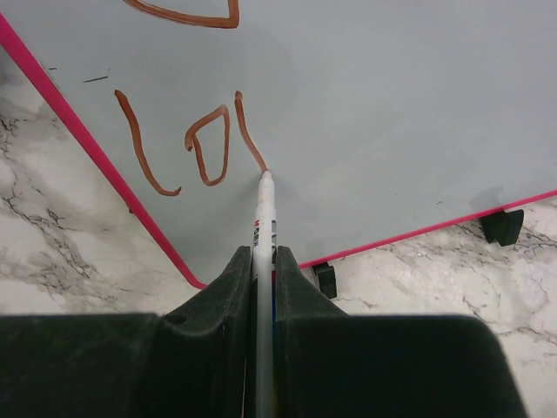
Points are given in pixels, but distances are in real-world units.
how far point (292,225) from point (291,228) Approximately 0.3 centimetres.
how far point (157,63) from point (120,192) Approximately 6.8 centimetres.
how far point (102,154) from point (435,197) Approximately 19.9 centimetres.
